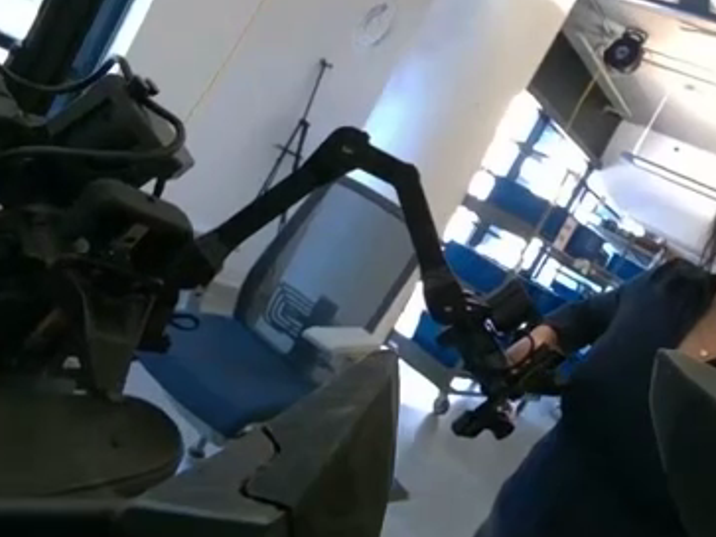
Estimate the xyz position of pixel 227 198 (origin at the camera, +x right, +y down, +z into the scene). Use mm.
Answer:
(-714, -395, 3733)

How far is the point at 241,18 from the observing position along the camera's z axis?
3.350 metres

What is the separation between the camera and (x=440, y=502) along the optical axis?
3037mm

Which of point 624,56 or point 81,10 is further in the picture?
point 624,56

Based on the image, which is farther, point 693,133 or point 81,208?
point 693,133

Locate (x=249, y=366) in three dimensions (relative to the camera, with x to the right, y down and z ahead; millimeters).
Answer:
(-313, 290, 1964)

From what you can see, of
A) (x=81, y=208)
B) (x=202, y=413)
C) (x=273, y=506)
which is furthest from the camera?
(x=202, y=413)

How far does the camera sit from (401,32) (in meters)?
3.761

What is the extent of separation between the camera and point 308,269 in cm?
221.3

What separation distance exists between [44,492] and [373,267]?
5.673 ft

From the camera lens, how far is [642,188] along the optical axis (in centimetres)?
456.5

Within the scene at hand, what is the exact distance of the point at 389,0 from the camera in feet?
11.961

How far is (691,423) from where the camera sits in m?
0.081

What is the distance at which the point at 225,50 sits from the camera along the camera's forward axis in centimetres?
338.3

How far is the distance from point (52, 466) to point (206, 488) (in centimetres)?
29.6

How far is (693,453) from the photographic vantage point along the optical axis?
0.081 metres

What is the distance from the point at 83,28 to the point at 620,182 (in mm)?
4605

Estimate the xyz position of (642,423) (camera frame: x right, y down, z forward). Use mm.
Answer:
(345, 189, 732)

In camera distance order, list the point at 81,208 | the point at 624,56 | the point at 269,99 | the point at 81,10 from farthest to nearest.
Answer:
the point at 624,56 → the point at 269,99 → the point at 81,10 → the point at 81,208

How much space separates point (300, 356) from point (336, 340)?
0.419 meters

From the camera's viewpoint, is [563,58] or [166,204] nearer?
[166,204]

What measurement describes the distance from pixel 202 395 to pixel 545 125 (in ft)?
12.053

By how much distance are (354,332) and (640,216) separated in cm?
346.2
